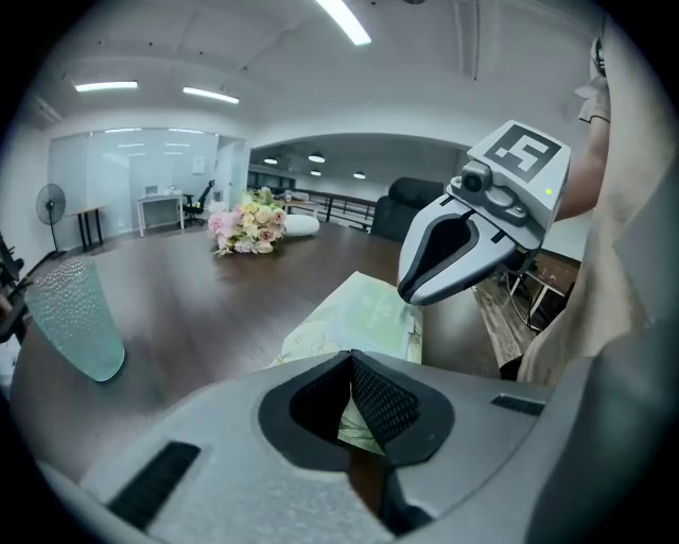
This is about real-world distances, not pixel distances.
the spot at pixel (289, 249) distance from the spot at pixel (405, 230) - 753 mm.
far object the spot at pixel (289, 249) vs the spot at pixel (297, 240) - The spot at pixel (297, 240).
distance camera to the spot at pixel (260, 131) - 3260 mm.
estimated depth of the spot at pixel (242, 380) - 61 mm.
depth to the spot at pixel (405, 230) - 927 mm.
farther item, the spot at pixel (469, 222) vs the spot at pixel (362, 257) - The spot at pixel (362, 257).
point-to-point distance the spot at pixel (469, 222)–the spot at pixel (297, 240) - 480 mm.
